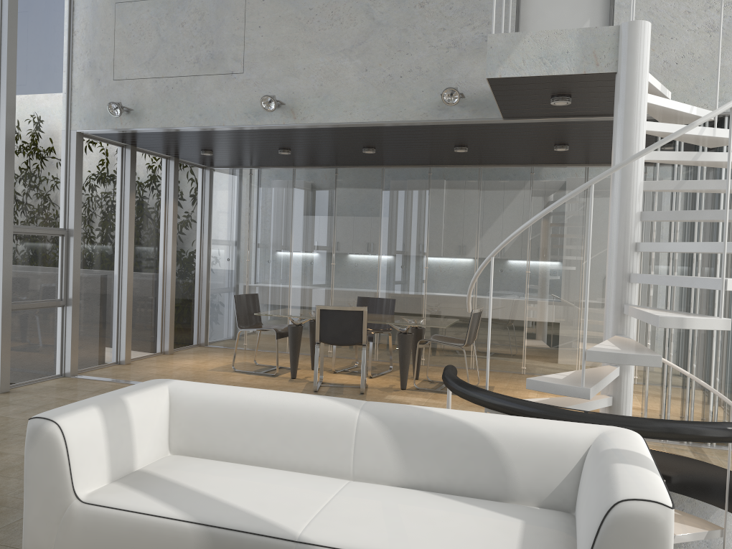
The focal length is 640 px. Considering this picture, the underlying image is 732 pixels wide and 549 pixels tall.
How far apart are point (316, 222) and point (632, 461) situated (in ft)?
23.0

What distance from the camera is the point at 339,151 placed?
7.61 metres

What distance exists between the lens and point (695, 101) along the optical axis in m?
5.12

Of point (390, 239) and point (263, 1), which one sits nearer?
point (263, 1)

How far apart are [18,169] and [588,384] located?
5731 millimetres

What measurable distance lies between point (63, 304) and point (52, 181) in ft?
4.37

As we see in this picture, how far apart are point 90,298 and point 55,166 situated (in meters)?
1.55

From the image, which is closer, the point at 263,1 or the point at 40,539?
the point at 40,539

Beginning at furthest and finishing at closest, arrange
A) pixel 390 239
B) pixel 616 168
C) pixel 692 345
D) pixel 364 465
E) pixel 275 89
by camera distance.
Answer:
pixel 390 239
pixel 275 89
pixel 692 345
pixel 616 168
pixel 364 465

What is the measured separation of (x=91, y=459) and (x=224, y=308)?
22.2ft

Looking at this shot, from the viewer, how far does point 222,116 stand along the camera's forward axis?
638 cm

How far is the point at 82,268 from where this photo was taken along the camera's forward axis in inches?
285

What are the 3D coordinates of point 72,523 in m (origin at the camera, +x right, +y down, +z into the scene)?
(-1.24, 1.05, 2.69)

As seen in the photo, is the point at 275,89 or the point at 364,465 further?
the point at 275,89

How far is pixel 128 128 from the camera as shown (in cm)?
671

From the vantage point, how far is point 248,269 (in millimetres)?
9350

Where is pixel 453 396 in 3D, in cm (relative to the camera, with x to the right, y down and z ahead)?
(93, 129, 674)

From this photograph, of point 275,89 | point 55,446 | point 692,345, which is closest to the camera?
point 55,446

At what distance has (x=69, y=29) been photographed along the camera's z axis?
271 inches

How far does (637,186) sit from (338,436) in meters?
2.50

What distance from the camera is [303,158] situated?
829cm

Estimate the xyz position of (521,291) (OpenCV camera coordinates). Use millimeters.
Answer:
(2004, 222, 8209)

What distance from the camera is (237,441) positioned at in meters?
3.23
